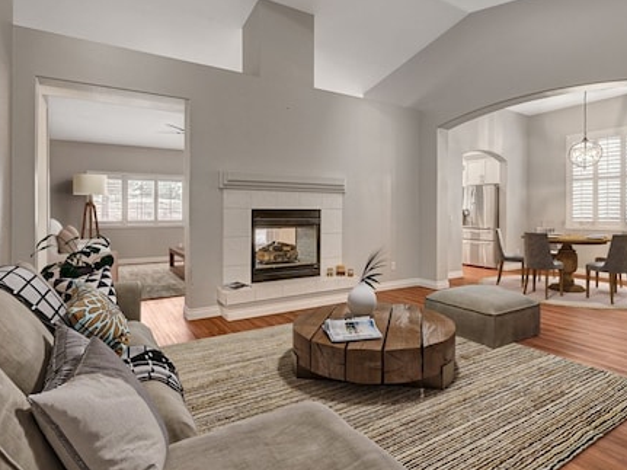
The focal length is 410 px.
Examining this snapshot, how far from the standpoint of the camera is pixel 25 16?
14.5 feet

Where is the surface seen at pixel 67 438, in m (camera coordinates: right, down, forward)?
(-0.53, 0.43, 0.92)

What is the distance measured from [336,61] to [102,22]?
115 inches

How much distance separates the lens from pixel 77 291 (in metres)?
2.06

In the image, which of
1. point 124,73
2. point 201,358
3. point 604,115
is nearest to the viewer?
point 201,358

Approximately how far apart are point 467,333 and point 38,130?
4.25 m

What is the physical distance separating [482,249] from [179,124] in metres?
6.13

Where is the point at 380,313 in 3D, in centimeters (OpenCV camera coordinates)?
(51, 58, 312)

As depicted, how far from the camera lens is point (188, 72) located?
4.22 meters

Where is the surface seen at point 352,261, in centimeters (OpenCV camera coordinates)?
(54, 34, 565)

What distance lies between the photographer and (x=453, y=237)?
7473mm

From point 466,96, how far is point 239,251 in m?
3.59

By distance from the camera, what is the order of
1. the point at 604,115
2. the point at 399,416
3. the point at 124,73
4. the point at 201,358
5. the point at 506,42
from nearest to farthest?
the point at 399,416, the point at 201,358, the point at 124,73, the point at 506,42, the point at 604,115

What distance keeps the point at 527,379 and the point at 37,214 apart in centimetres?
419

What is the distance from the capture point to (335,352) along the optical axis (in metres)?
2.51

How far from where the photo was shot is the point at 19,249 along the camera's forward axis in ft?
11.9

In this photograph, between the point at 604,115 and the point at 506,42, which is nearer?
the point at 506,42

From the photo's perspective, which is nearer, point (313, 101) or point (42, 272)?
point (42, 272)

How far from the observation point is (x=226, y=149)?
14.7ft

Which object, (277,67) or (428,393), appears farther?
(277,67)

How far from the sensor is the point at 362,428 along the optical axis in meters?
2.21

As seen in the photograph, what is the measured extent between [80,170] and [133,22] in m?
5.04

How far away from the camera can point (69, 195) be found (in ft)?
28.2
